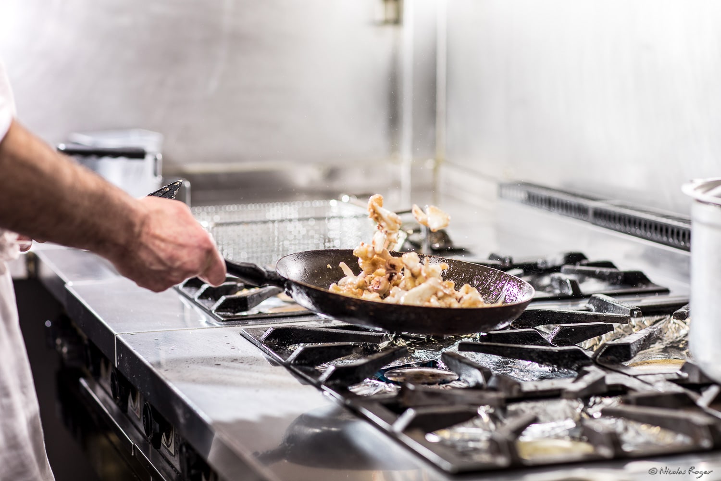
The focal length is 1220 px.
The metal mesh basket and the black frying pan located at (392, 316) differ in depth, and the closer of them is the black frying pan.
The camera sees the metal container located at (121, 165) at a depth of 7.0 feet.
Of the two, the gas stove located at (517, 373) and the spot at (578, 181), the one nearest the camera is the gas stove located at (517, 373).
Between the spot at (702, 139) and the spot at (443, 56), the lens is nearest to the spot at (702, 139).
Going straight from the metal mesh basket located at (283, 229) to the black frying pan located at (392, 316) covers 2.4 feet.
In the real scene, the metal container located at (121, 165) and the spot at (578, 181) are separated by 2.6 feet, point to point.
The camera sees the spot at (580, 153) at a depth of 6.7 feet.
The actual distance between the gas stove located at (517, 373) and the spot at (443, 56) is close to 4.7 feet.
